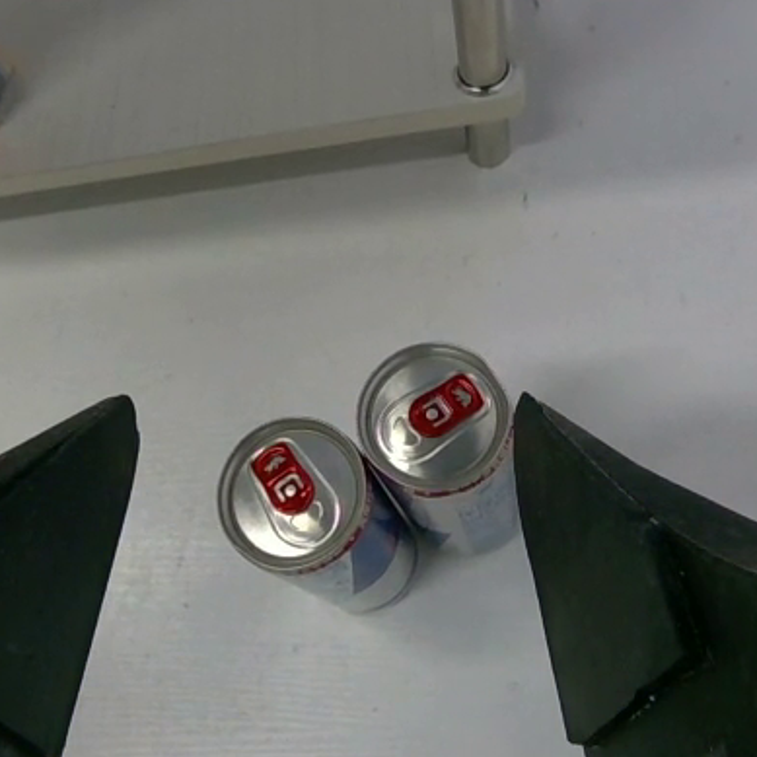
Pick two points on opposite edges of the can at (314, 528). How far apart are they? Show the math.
Actual span ≈ 4.6 cm
Edge pixels: (290, 578), (355, 447)
Span in the image = √((355 − 290)² + (578 − 447)²) = 146 px
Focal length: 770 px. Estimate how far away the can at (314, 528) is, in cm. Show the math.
Distance from the camera = focal length × actual span ÷ span in the image = 770 × 4.6 ÷ 146 = 24.3 cm
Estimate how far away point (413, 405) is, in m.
0.256
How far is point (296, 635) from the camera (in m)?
0.360
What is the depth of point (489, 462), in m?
0.244
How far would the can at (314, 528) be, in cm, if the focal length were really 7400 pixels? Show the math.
Distance from the camera = focal length × actual span ÷ span in the image = 7400 × 4.6 ÷ 146 = 233.2 cm
